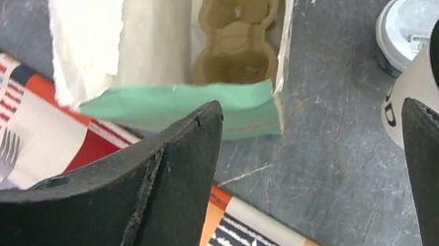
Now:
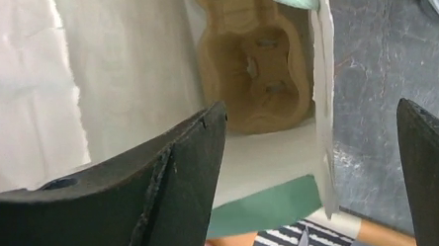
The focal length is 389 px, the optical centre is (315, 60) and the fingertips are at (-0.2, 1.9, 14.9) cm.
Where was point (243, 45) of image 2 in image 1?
[231, 71]
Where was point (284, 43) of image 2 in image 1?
[264, 70]
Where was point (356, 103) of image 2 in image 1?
[315, 133]
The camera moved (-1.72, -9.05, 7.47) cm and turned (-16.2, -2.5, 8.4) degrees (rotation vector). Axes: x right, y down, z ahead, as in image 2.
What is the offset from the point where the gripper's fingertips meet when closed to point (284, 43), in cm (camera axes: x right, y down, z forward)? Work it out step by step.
In image 1: (264, 70)
Lens distortion: small
Without the rotation = (264, 70) rotated by (16.2, 2.5, -8.4) degrees = (274, -35)
Disparity in y = -35 - 43 = -78 px
Pixels from centre = -35 - 60 = -95 px
Depth = (focal length · move down - pixels from centre · move ahead) / disparity = (389 · (-9.05) - (-95) · 7.47) / (-78) = (-3520.45 - (-709.65)) / (-78) = -2810.8 / (-78) = 36.0 cm
Right of the camera = (x - centre x) · depth / focal length = (284 - 315) · 36.0 / 389 = -2.9 cm
Down from the camera = (y - centre y) · depth / focal length = (43 - 60) · 36.0 / 389 = -1.6 cm
From the fingertips = (right, down, depth) - fingertips = (-2.9, -1.6, 36.0) - (-0.2, 1.9, 14.9) = (-2.7, -3.5, 21.1) cm
If I closed now, would that point be between the fingertips? no
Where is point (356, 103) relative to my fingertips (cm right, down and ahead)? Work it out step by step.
In image 1: (315, 133)
Lens distortion: small
Without the rotation = (315, 133) rotated by (16.2, 2.5, -8.4) degrees = (334, 20)
Disparity in y = 20 - 103 = -83 px
Pixels from centre = 20 - 60 = -40 px
Depth = (focal length · move down - pixels from centre · move ahead) / disparity = (389 · (-9.05) - (-40) · 7.47) / (-83) = (-3520.45 - (-298.8)) / (-83) = -3221.65 / (-83) = 38.8 cm
Right of the camera = (x - centre x) · depth / focal length = (356 - 315) · 38.8 / 389 = 4.1 cm
Down from the camera = (y - centre y) · depth / focal length = (103 - 60) · 38.8 / 389 = 4.3 cm
From the fingertips = (right, down, depth) - fingertips = (4.1, 4.3, 38.8) - (-0.2, 1.9, 14.9) = (4.3, 2.4, 23.9) cm
If I closed now, would that point be between the fingertips? no
